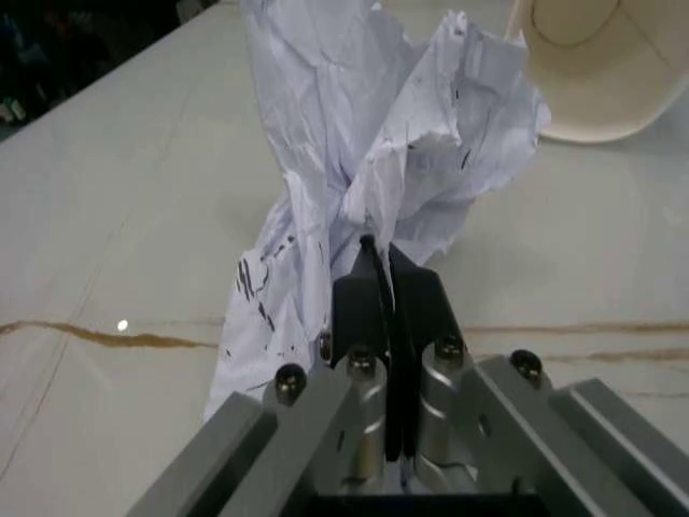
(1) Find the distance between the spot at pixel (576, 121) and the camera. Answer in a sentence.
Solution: Measured from the camera, the spot at pixel (576, 121) is 0.204m away.
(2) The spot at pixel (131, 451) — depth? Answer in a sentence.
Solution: From the viewpoint of this photo, the spot at pixel (131, 451) is 0.128m away.
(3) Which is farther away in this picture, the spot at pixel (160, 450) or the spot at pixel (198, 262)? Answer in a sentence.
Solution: In terms of distance to the camera, between the spot at pixel (160, 450) and the spot at pixel (198, 262) the larger belongs to the spot at pixel (198, 262).
